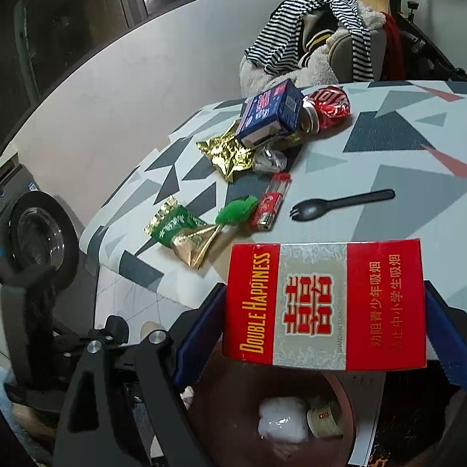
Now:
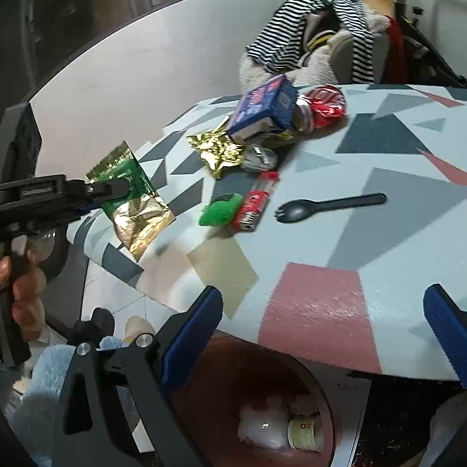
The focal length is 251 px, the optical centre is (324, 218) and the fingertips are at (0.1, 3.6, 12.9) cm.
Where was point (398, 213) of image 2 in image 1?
[407, 207]
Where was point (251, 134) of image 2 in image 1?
[261, 138]
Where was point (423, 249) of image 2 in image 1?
[431, 240]
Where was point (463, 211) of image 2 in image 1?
out of view
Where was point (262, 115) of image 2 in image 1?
[270, 119]
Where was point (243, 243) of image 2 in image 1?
[260, 242]
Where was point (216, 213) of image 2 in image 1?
[233, 210]
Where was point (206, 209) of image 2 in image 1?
[222, 210]
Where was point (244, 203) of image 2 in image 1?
[259, 205]
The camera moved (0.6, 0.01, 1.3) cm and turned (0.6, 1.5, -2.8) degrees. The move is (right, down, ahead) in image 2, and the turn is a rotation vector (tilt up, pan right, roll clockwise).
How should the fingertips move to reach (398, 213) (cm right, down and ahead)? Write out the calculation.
In image 1: (407, 207)
Lens distortion: small
With the camera's turn undone = (407, 207) rotated by (-0.6, -1.5, 2.8) degrees = (400, 214)
Parallax in x = 400 − 398 = 2 px, too small to triangulate
Depth by eye ≈ 21.2 cm
Right of the camera ≈ 6.5 cm
Down from the camera ≈ -0.5 cm
Offset = (right, down, depth) − fingertips = (6.5, -0.5, 21.2) − (0.1, 3.6, 12.9) = (6.4, -4.1, 8.3) cm
Between the fingers? no
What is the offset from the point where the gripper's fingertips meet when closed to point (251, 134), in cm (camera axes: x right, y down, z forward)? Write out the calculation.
In image 1: (261, 138)
Lens distortion: small
With the camera's turn undone = (261, 138) rotated by (-0.6, -1.5, 2.8) degrees = (258, 137)
Parallax in x = 258 − 251 = 7 px, too small to triangulate
Depth by eye ≈ 29.5 cm
Right of the camera ≈ -9.1 cm
Down from the camera ≈ -10.6 cm
Offset = (right, down, depth) − fingertips = (-9.1, -10.6, 29.5) − (0.1, 3.6, 12.9) = (-9.2, -14.2, 16.6) cm
Between the fingers? no
